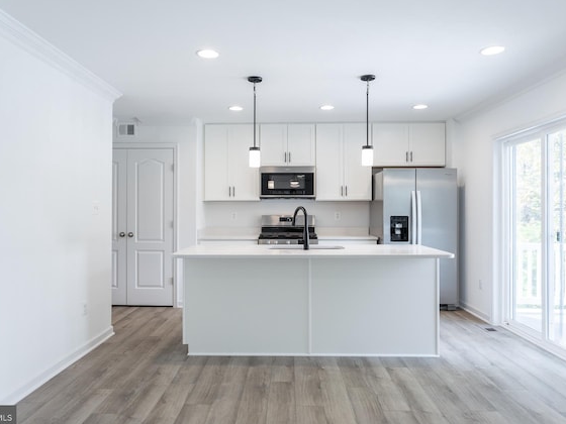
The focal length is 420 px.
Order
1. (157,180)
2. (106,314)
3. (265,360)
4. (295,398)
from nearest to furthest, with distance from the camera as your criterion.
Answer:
1. (295,398)
2. (265,360)
3. (106,314)
4. (157,180)

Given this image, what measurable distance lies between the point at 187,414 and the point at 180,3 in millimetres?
2333

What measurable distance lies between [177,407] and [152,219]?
3086 millimetres

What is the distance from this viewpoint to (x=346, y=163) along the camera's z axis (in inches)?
217

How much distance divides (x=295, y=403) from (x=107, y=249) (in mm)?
2350

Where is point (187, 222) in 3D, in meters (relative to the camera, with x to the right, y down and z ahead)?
(-1.19, 0.13, 5.21)

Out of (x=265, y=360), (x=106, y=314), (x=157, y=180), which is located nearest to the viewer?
(x=265, y=360)

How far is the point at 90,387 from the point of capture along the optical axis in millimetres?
2801

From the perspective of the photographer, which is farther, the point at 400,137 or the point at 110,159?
the point at 400,137

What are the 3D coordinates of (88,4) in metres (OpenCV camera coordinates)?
(-1.08, -1.15, 2.30)

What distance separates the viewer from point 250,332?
11.3 feet

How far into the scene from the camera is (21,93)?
2664 mm

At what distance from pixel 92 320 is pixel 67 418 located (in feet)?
4.51

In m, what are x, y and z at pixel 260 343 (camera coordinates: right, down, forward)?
(-0.19, 1.08, 3.45)

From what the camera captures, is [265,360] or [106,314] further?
[106,314]

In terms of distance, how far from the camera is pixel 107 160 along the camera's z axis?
13.0 ft

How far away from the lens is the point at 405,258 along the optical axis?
3427 millimetres

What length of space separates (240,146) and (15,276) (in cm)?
336

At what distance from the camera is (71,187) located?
328 centimetres

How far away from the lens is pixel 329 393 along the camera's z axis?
9.01ft

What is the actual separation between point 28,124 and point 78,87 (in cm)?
81

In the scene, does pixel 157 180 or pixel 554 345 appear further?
pixel 157 180

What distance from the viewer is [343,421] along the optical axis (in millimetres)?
2370
